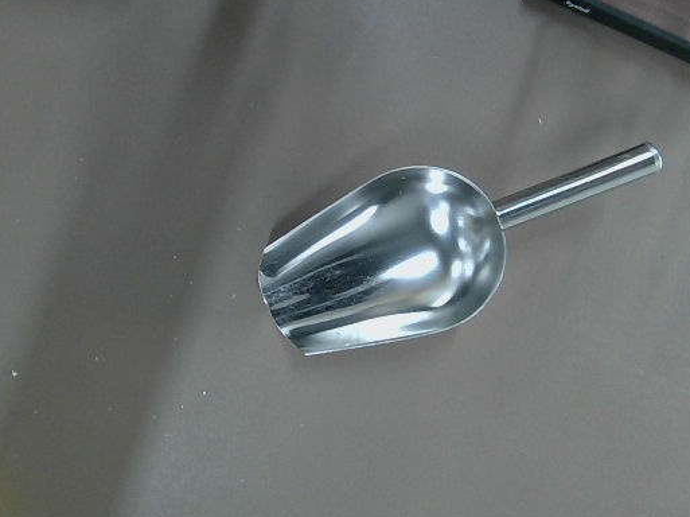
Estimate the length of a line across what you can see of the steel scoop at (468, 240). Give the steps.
Physical size ≈ 8.2 cm
Endpoints: (432, 167), (494, 291)
Size in pixels = √((494 - 432)² + (291 - 167)²) = 139 px
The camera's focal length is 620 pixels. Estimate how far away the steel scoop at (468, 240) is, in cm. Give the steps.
Depth = focal length × physical size / size in pixels = 620 × 8.2 / 139 = 36.6 cm
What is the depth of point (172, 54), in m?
0.39
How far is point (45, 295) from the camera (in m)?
0.39
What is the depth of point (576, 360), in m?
0.41
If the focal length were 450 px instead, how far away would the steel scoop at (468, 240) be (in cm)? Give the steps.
Depth = focal length × physical size / size in pixels = 450 × 8.2 / 139 = 26.5 cm
